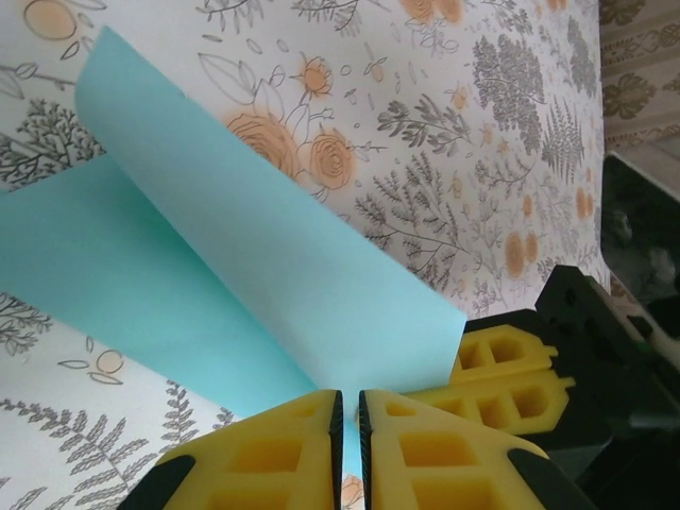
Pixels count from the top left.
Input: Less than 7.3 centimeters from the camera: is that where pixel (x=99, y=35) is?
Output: no
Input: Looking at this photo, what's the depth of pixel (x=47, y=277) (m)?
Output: 0.112 meters
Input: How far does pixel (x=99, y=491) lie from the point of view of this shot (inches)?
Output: 4.9 inches
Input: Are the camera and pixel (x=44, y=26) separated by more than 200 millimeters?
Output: no
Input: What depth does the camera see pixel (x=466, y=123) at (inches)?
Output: 11.7 inches
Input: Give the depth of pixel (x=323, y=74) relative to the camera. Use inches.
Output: 7.7 inches
